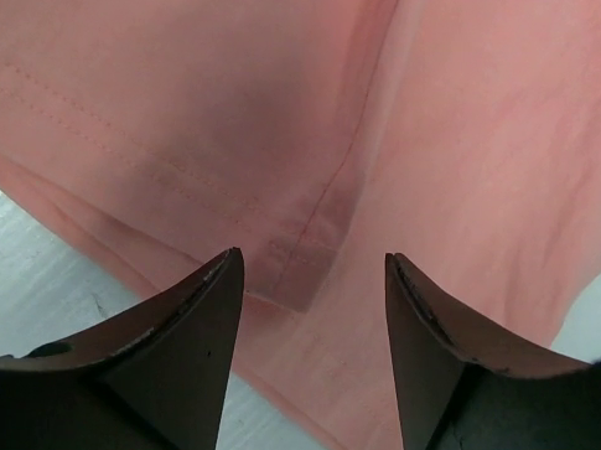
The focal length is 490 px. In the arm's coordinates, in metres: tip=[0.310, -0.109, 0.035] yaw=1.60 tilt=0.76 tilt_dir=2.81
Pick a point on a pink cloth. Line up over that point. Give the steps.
Pink cloth: pixel (475, 89)
Where the gripper would land: (292, 240)
Gap right in the image ≈ 0.075 m
Gap up in the image ≈ 0.055 m
Image right, in the arm's axes = (cos(yaw), sin(yaw)) = (cos(1.60), sin(1.60)) = (-0.029, 1.000)
Image up, in the arm's axes = (-sin(yaw), cos(yaw)) = (-1.000, -0.029)
Move = gap right · image right + gap up · image up = 0.075 · (-0.029, 1.000) + 0.055 · (-1.000, -0.029) = (-0.057, 0.073) m
Target = tip + move = (0.310, -0.109) + (-0.057, 0.073) = (0.253, -0.036) m
Distance to move = √((-0.057)² + 0.073²) = 0.093 m
Lined up before moving (within 0.02 m)? 0.093 ≥ 0.02, so no
